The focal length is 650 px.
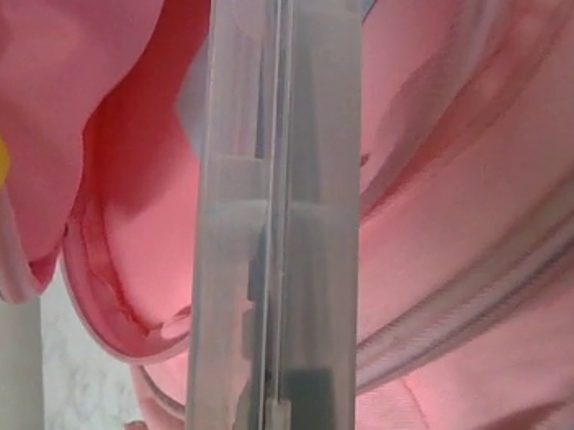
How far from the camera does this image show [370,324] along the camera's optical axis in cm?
14.8

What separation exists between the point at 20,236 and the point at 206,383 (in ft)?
0.449

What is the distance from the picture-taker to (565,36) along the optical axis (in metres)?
0.114

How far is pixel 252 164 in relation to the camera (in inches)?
2.86

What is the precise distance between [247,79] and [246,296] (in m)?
0.026

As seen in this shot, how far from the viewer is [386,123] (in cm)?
12.6

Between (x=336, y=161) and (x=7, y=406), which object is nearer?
(x=336, y=161)

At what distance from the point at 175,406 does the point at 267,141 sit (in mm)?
179

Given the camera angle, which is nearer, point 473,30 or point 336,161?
point 336,161

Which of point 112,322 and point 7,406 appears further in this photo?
point 7,406

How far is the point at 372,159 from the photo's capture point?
0.129 meters

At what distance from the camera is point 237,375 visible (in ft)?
0.216

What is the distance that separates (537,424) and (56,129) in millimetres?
138

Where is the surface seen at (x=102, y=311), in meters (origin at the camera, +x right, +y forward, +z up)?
(-0.066, 0.224, -0.034)

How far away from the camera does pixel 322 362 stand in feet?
0.217

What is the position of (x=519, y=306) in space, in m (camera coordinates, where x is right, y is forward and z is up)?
(0.045, 0.127, -0.018)

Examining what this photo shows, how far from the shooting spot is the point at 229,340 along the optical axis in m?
0.067

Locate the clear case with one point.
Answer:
(280, 275)
